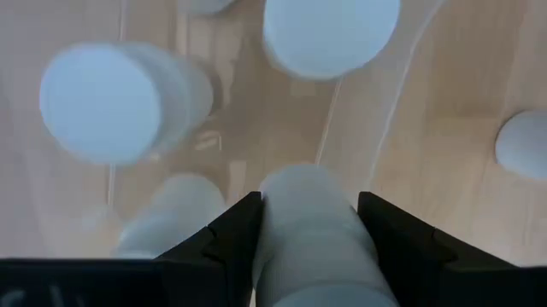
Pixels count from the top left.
**What's the camera's distance to point (6, 194) (mm)? Roughly is fine.**
Estimated at 164 millimetres.

**Which is the closer of the two, point (163, 193) or point (257, 286)?**
The nearer one is point (257, 286).

**Estimate the real-world distance between point (73, 74) and point (436, 202). Give it in mm. Roughly is fine.**
The distance is about 202 millimetres.

**Tell me by how much point (436, 202) is farther from the camera than point (387, 212). Give it in mm. Roughly is fine.**
Something like 99 millimetres.

**Compute the depth of point (145, 128) in camera coordinates. Give it in mm. Roughly is fine.**
Maybe 88 millimetres.

**How far into the scene is point (73, 74), counting from the camera (mm)? Roughly is fine.**
The camera is 83 millimetres from point (73, 74).

**What distance separates point (257, 286) from point (387, 212) (mm)? Roughly is fine.**
About 44 millimetres apart.

